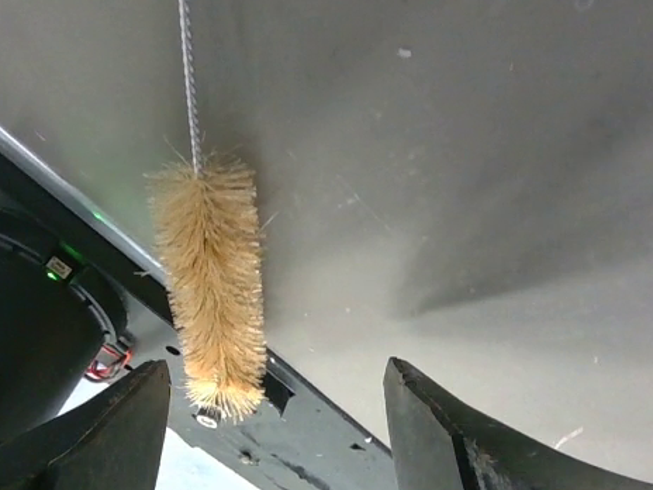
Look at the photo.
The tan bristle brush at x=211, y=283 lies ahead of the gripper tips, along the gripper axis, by 9 millimeters.
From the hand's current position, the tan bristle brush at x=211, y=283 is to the left.
